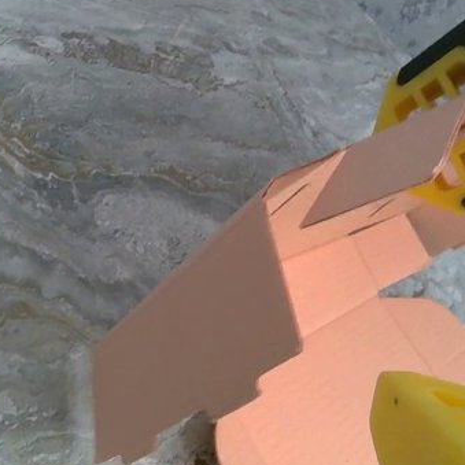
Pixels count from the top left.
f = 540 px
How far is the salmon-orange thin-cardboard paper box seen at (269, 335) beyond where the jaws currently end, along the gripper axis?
Measured along the approach axis, the fingertips are short of the salmon-orange thin-cardboard paper box seen at (269, 335) by 2.1 cm.
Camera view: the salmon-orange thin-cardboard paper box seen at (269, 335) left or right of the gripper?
To line up with the salmon-orange thin-cardboard paper box seen at (269, 335), the gripper must shift right.
